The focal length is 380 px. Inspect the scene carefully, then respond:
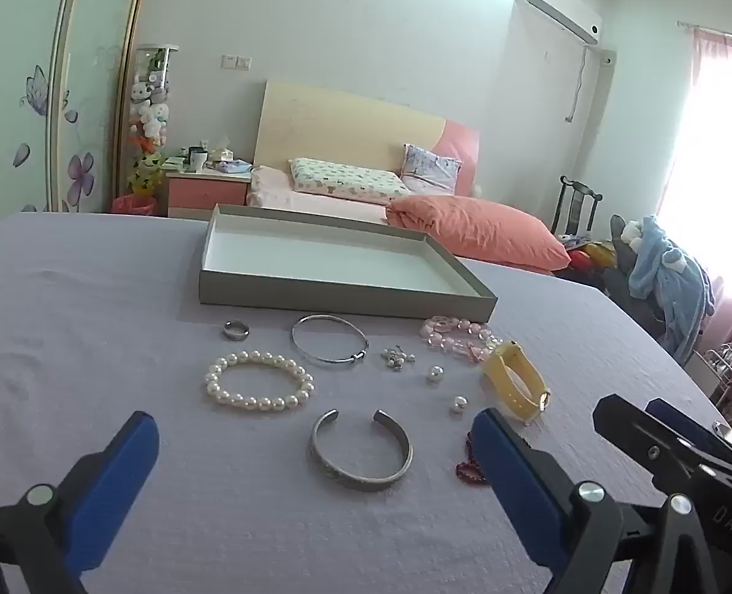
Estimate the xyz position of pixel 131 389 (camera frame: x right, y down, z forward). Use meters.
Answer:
(-0.158, 0.063, 0.214)

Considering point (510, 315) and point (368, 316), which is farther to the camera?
point (510, 315)

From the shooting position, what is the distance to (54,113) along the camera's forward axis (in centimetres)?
97.4

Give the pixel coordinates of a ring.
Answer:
(235, 329)

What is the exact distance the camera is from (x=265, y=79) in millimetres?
1928

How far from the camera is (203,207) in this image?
1.886 metres

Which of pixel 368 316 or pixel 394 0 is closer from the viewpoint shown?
pixel 368 316

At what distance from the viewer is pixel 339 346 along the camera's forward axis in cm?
32.6

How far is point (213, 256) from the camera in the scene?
40.7cm

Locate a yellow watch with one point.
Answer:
[515,379]

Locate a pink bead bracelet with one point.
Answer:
(454, 337)

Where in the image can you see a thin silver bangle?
[330, 338]

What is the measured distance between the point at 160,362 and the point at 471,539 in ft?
0.810

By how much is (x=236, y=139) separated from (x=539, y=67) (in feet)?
7.686

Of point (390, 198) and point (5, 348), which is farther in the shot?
point (390, 198)

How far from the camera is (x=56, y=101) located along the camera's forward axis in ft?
3.134

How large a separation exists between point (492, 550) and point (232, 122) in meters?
2.346

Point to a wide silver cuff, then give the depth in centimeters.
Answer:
(360, 457), 22.6 centimeters

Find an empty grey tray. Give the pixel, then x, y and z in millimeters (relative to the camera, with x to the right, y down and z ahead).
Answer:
[338,294], at (-26, -3, 358)

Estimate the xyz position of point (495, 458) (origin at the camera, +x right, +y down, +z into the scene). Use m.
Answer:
(0.038, 0.046, 0.097)

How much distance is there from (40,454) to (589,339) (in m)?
0.640

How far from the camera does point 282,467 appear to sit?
20.3cm

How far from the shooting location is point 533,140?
103.24 inches
